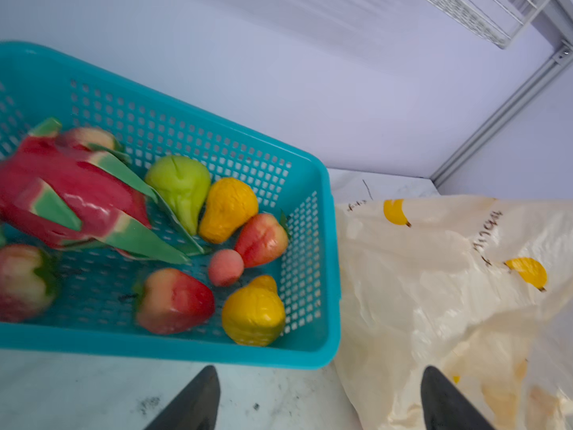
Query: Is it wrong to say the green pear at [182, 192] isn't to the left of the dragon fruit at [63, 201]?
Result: No.
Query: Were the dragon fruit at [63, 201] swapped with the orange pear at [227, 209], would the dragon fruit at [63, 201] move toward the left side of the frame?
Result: No.
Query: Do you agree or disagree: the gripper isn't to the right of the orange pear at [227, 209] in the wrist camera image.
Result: Disagree.
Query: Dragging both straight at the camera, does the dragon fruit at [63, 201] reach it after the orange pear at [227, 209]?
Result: No.
